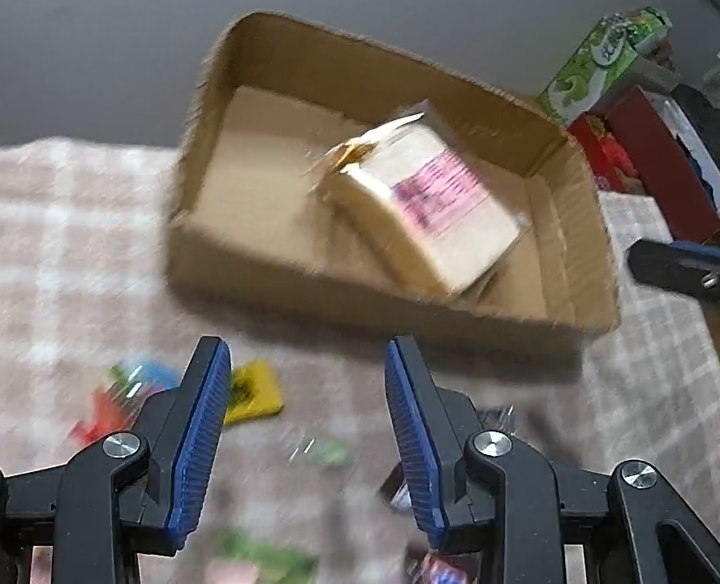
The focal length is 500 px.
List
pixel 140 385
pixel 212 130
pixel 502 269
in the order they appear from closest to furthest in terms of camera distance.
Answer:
pixel 140 385 → pixel 212 130 → pixel 502 269

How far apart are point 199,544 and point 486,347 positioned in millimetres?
185

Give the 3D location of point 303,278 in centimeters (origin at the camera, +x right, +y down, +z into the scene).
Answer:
(-2.3, -0.6, 20.9)

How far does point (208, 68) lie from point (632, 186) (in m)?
0.819

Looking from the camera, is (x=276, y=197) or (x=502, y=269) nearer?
(x=276, y=197)

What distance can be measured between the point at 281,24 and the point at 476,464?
0.280 meters

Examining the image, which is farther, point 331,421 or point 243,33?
point 243,33

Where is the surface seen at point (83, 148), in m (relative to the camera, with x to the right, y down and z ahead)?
(-0.162, -0.080, 0.251)

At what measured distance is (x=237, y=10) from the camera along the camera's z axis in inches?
23.68

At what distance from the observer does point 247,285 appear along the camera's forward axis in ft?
0.726

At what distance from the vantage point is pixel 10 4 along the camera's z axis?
464 mm

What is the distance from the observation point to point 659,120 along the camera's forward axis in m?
0.736

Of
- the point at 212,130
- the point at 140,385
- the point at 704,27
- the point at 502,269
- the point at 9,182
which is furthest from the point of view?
the point at 704,27

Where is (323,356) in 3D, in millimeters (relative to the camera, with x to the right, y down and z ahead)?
(-19, 34, 259)

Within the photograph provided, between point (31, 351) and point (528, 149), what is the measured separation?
13.95 inches

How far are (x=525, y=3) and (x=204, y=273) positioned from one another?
2.471ft

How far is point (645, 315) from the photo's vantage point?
0.384 metres

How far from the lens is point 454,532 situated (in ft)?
0.231

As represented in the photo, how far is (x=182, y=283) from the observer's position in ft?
0.765

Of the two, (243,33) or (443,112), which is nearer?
(243,33)

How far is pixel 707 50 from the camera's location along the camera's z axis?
876mm

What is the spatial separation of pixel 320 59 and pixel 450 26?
0.533 metres

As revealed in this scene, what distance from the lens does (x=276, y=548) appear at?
20.7 cm
